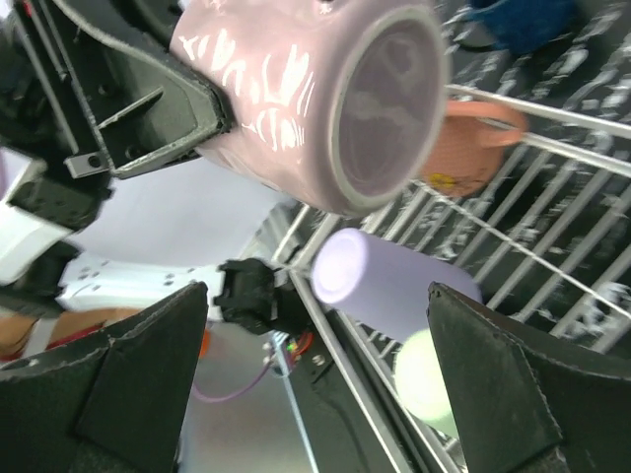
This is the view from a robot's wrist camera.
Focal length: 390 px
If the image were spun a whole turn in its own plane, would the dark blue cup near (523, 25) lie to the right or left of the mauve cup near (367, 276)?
Right
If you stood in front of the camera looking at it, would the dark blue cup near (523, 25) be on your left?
Yes
